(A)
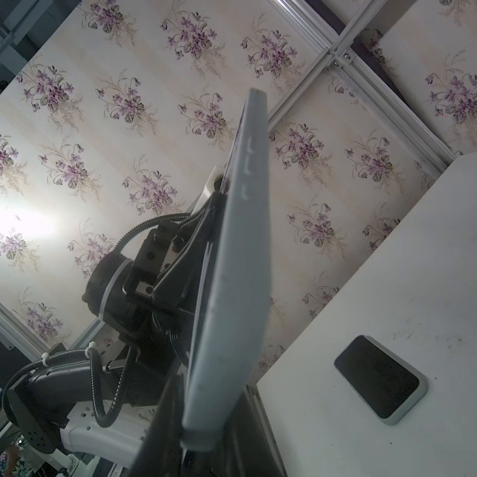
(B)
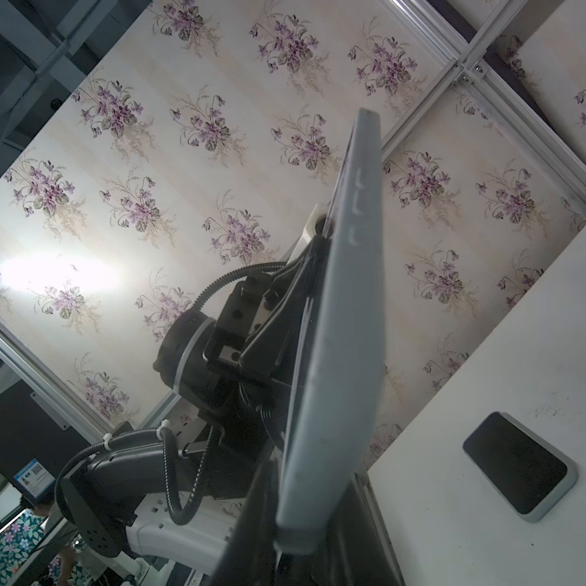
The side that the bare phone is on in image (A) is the right.
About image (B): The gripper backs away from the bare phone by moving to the left.
